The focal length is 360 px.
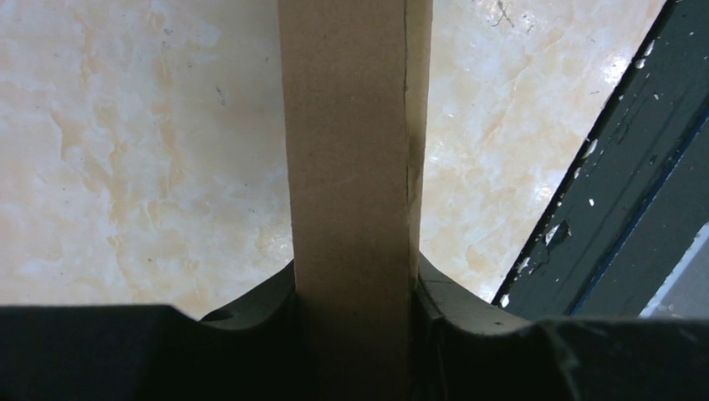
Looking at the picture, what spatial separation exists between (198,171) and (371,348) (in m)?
0.173

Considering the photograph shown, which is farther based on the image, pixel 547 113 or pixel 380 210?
pixel 547 113

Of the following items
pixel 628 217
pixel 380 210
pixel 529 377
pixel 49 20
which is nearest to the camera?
pixel 529 377

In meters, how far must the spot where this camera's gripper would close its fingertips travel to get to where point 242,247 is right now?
0.123

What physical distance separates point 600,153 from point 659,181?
0.053 metres

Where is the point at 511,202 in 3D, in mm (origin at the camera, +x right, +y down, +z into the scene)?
(106, 1, 252)

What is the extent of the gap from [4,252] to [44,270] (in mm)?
24

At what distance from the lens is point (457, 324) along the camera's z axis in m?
0.069

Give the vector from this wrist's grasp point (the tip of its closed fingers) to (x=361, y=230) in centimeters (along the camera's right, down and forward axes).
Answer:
(0.0, -1.2, -6.3)

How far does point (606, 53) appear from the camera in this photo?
22.4cm

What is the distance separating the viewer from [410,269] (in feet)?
0.298

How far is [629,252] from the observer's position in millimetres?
270

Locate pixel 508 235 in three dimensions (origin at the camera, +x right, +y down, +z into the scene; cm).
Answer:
(10.7, 2.5, 26.0)

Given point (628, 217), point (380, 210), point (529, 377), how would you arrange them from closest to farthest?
1. point (529, 377)
2. point (380, 210)
3. point (628, 217)

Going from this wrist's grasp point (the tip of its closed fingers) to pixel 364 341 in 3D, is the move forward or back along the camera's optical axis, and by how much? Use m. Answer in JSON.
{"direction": "back", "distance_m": 0.053}

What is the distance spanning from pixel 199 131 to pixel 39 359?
0.204 metres

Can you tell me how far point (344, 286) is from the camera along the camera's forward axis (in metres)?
0.091

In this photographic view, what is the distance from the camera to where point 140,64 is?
20.0 centimetres

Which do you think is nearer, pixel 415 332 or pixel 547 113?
pixel 415 332

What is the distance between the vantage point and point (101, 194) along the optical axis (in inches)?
8.72

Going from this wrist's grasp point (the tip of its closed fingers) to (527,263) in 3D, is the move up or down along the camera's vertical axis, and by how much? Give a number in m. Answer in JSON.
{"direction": "down", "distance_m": 0.028}

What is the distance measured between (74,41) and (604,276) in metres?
0.380

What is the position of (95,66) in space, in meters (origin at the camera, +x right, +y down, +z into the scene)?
(-0.147, -0.075, 0.198)

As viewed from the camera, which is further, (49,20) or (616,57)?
(616,57)

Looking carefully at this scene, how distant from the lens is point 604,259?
0.272 meters

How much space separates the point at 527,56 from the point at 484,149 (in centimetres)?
6.1

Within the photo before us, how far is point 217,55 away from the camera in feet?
0.665
